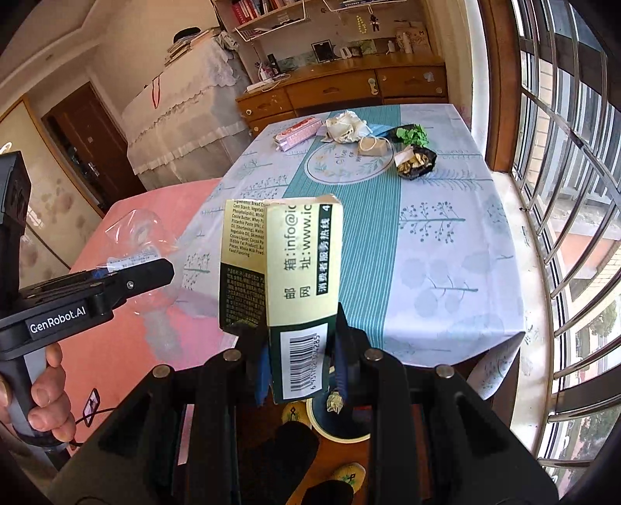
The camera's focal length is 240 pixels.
Q1. How far from the camera would you say the point at 228,421 is, in centimetres?
A1. 4.9 cm.

Q2. How far from the camera would you say the point at 270,174 is, in centimetres?
A2. 55.3 cm.

Q3. How far from the camera would you say the point at 184,149 is, in centimetres?
A3. 154.9 cm.

Q4. How far from the camera would you say the point at 191,250 is, in centimetres?
A4. 47.5 cm.

Q5. How far from the camera would you say the point at 142,92 is, in centimetres?
A5. 149.0 cm.

Q6. How far from the camera would you say the point at 324,106 is, in centimetres?
A6. 112.1 cm.

Q7. is the camera less than 11 cm away from the point at 288,277
Reply YES or NO.
A7. YES.

Q8. How far off is the point at 142,92 from the point at 288,277, in centimetres?
A8. 247.7 cm.

